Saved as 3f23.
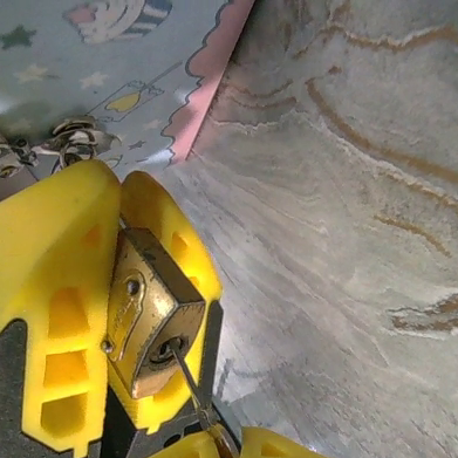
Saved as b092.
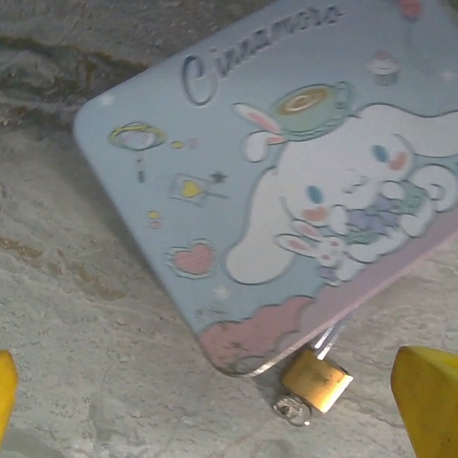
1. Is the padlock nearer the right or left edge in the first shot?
Left
